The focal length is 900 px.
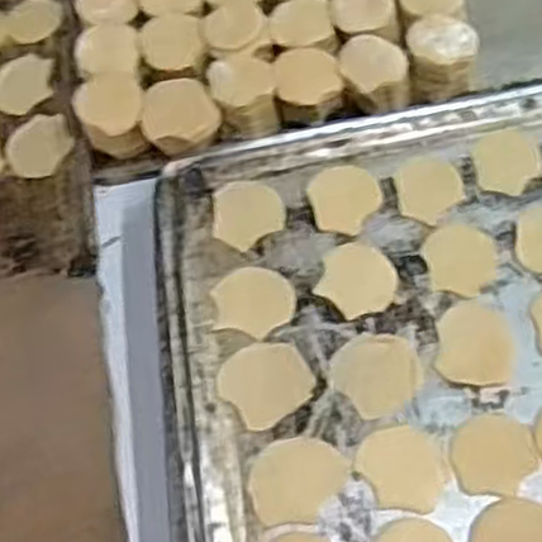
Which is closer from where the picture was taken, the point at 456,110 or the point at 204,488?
the point at 204,488

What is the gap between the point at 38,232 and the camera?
1.444 feet

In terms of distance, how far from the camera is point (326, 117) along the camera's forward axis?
0.45 meters

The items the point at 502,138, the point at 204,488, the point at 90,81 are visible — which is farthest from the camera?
the point at 90,81

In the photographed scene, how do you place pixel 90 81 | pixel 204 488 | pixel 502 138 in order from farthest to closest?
pixel 90 81 → pixel 502 138 → pixel 204 488

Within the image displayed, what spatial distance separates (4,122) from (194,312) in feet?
0.55

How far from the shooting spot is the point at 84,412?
0.38 metres

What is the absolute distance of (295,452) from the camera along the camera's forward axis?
1.141ft

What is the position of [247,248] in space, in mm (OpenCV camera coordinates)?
(-9, -10, 388)

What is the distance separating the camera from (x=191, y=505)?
13.51 inches

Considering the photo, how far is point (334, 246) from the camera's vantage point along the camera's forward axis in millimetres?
384

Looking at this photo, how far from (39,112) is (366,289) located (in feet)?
0.66

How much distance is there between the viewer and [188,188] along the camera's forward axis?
40.3 cm

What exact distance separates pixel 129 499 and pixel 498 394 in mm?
153

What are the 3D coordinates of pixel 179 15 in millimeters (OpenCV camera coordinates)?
(-46, -129, 454)

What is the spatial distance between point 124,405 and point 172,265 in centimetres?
6.6

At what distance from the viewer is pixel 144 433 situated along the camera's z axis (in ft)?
1.31

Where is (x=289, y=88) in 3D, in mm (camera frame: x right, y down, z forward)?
(9, -88, 427)

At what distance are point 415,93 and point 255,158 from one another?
0.10 m

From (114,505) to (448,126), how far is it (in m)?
0.21

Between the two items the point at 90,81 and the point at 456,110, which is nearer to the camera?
the point at 456,110

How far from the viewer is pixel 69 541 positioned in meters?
0.36
